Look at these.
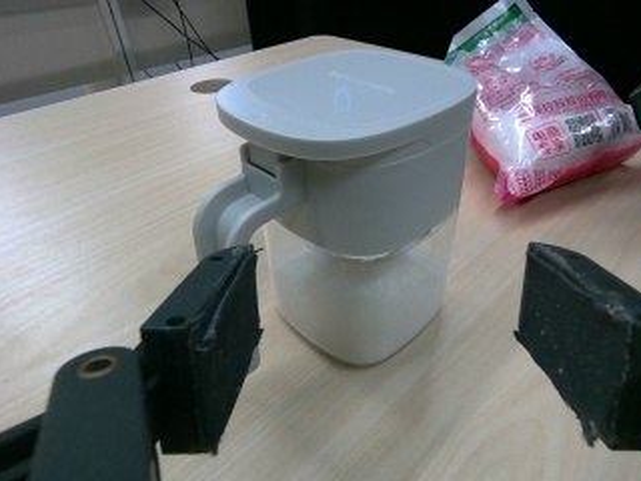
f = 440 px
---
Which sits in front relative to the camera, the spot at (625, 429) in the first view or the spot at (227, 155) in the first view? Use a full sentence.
The nearer to the camera, of the spot at (625, 429) in the first view and the spot at (227, 155) in the first view, is the spot at (625, 429) in the first view.
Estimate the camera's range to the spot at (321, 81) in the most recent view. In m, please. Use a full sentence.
The spot at (321, 81) in the most recent view has a depth from the camera of 0.154 metres.
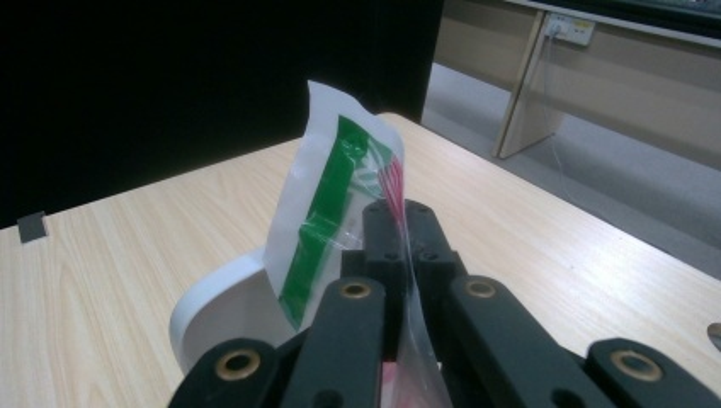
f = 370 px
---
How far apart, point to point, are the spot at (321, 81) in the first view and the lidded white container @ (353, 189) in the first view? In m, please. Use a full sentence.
The distance from the spot at (321, 81) in the first view to the lidded white container @ (353, 189) in the first view is 0.047 metres.
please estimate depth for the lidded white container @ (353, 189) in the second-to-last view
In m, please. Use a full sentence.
Measured from the camera, the lidded white container @ (353, 189) in the second-to-last view is 0.133 metres away.
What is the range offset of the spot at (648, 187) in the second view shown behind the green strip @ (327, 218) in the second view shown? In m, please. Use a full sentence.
The spot at (648, 187) in the second view shown is farther from the camera than the green strip @ (327, 218) in the second view shown by 1.697 metres.
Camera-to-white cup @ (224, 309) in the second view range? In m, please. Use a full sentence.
The white cup @ (224, 309) in the second view lies at roughly 0.134 metres from the camera.
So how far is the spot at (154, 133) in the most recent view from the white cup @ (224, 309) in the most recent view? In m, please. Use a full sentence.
From the spot at (154, 133) in the most recent view to the white cup @ (224, 309) in the most recent view it is 0.570 metres.
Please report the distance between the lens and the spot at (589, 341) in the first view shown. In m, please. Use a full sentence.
The z-distance from the camera to the spot at (589, 341) in the first view shown is 0.072 metres.
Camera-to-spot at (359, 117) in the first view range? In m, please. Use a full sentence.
The depth at the spot at (359, 117) in the first view is 0.129 metres.
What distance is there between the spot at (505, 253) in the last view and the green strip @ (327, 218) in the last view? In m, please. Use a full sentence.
From the spot at (505, 253) in the last view to the green strip @ (327, 218) in the last view it is 0.338 metres.
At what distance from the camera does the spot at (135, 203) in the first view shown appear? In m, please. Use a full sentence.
The distance from the camera to the spot at (135, 203) in the first view shown comes out to 0.311 metres.
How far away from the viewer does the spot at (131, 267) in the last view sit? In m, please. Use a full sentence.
Along the camera's viewing axis, the spot at (131, 267) in the last view is 0.353 metres out.
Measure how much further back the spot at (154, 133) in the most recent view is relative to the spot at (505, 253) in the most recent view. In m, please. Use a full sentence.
Taking the spot at (505, 253) in the most recent view as the reference, the spot at (154, 133) in the most recent view is farther away by 0.194 metres.
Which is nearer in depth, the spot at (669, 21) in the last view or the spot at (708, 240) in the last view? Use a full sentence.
For the spot at (669, 21) in the last view versus the spot at (708, 240) in the last view, closer to the camera is the spot at (669, 21) in the last view.
